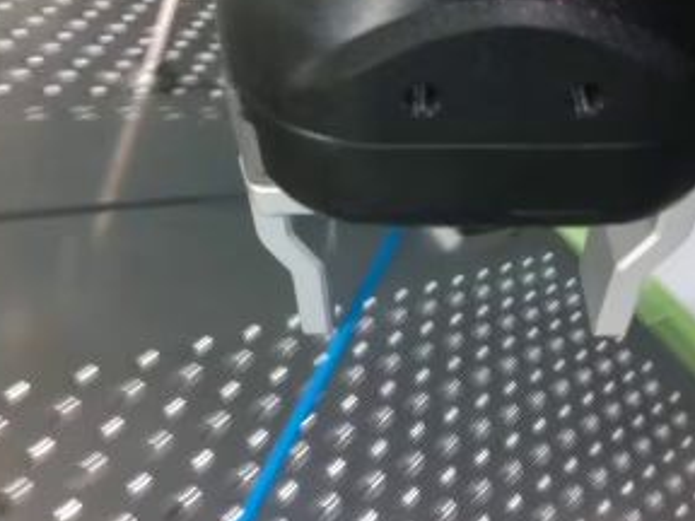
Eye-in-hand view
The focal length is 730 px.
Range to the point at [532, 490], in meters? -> around 0.273m
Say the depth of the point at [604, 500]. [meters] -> around 0.286m
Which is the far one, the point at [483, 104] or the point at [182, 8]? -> the point at [182, 8]
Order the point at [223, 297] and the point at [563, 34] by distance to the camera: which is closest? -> the point at [563, 34]
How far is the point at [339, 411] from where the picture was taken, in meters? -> around 0.262m
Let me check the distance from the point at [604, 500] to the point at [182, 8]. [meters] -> around 0.334m
